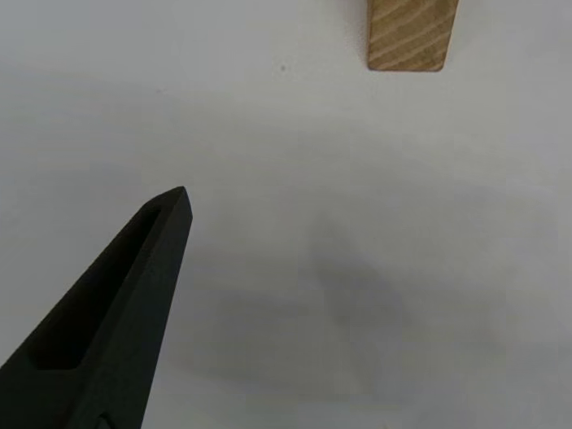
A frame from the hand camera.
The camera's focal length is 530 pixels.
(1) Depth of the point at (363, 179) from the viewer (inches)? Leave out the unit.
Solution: 6.8
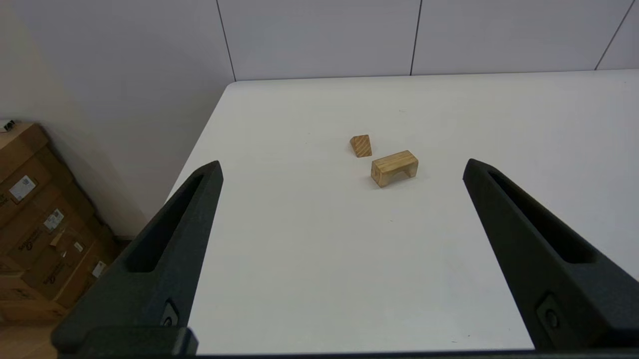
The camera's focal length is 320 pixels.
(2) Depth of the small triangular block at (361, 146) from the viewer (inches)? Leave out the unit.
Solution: 20.2
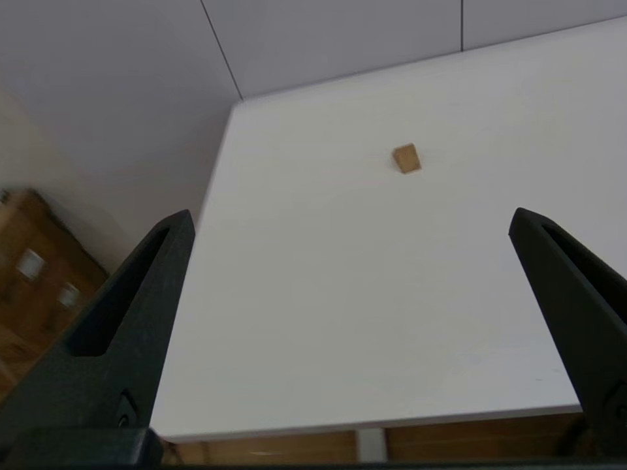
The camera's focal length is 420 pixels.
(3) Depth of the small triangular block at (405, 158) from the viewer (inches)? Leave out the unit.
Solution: 21.0
